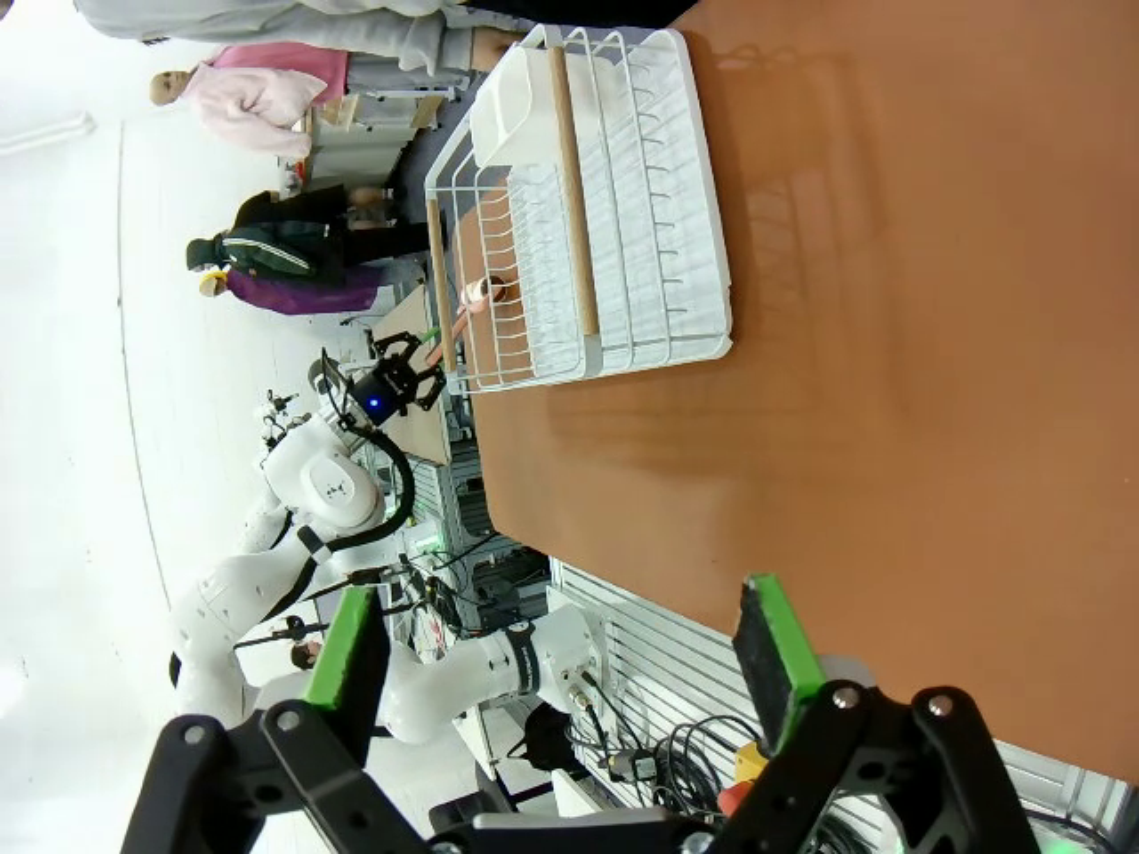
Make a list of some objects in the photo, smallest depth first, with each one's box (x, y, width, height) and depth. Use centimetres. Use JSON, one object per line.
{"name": "white plastic container", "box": [470, 46, 149, 121], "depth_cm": 58.1}
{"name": "white dish rack", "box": [425, 27, 306, 366], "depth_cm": 69.8}

